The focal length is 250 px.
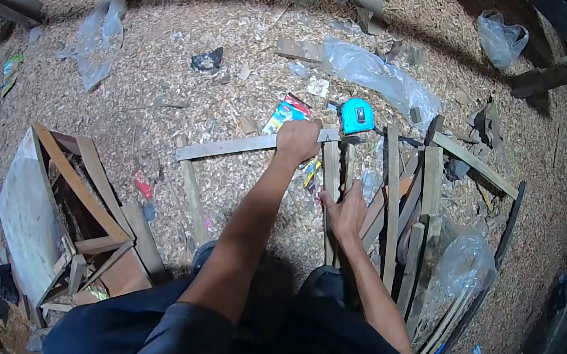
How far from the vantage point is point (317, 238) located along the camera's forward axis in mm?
568

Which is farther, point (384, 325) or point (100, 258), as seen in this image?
point (100, 258)

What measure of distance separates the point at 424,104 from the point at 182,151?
59.9 cm

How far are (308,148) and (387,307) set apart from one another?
333 mm

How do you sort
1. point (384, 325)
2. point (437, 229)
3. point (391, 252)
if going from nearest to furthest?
point (384, 325) → point (437, 229) → point (391, 252)

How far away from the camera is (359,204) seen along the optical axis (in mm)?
482

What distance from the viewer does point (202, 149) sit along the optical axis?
50.0 centimetres

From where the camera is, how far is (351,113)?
1.737 ft

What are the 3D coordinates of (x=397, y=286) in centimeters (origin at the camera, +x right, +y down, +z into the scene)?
(28.1, 26.8, 53.0)

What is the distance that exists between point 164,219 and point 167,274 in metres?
0.144

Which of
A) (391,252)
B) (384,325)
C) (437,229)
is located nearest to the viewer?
(384,325)

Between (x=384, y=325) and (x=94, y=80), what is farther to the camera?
(x=94, y=80)

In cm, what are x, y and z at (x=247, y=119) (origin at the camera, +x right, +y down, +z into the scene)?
(-7.9, -12.7, 54.6)

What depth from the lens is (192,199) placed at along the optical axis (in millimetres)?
522

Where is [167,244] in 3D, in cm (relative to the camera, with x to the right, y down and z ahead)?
(-28.3, 16.6, 55.2)

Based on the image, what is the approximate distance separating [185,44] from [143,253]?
0.525m

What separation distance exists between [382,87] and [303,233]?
0.393 metres

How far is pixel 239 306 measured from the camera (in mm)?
237

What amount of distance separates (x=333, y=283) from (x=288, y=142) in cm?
31.4

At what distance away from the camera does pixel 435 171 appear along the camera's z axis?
0.486m

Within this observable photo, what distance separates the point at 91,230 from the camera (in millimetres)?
526

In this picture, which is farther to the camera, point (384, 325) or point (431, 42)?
point (431, 42)

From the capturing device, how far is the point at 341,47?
544mm
